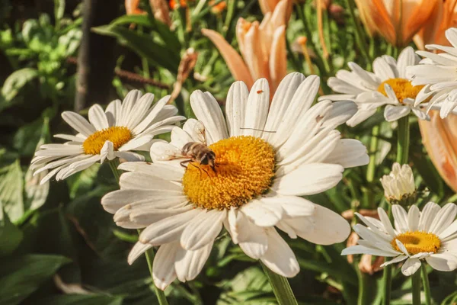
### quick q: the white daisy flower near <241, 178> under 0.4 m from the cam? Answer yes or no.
Yes

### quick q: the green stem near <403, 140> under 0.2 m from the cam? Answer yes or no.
No

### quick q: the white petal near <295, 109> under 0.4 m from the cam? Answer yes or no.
Yes

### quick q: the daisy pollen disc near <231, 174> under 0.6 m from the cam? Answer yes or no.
Yes

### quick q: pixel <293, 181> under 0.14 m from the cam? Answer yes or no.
No

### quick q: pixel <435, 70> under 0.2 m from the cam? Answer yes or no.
No

